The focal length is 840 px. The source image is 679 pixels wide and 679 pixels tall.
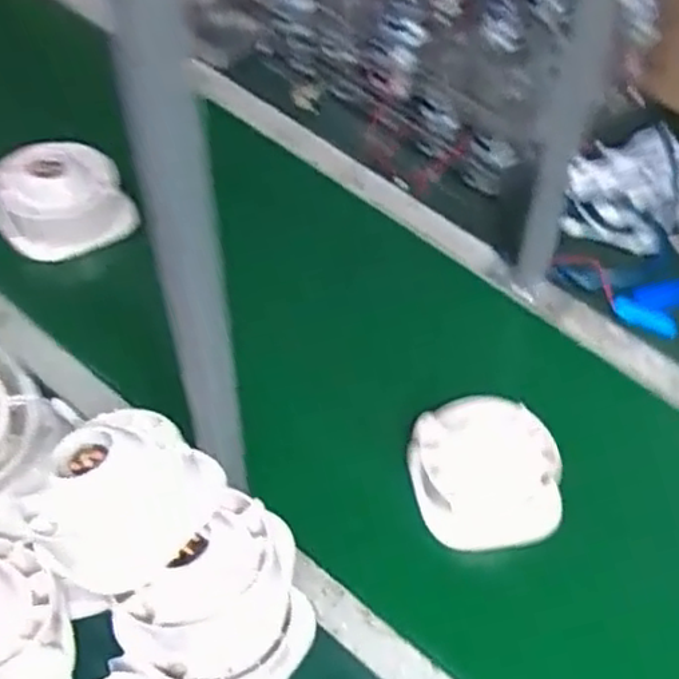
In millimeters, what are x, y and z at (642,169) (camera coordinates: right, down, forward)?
(369, -200, 1047)

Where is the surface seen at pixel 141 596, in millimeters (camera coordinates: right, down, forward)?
(-145, 191, 613)

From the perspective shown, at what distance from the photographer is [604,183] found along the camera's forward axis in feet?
3.416

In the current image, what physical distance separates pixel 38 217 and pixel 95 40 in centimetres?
43.5

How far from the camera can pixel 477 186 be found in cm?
102.8

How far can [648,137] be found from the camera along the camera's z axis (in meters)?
1.087

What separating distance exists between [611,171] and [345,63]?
1.149 ft

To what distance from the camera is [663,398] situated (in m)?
0.867

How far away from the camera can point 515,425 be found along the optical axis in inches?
30.60

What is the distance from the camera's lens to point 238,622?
622 mm

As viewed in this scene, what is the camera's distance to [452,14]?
1064 millimetres

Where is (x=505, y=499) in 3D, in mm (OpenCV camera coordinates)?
(155, 149, 760)

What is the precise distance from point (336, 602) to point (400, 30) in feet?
2.085

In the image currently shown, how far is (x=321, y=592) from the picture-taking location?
0.718m

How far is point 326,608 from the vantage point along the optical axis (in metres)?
0.709
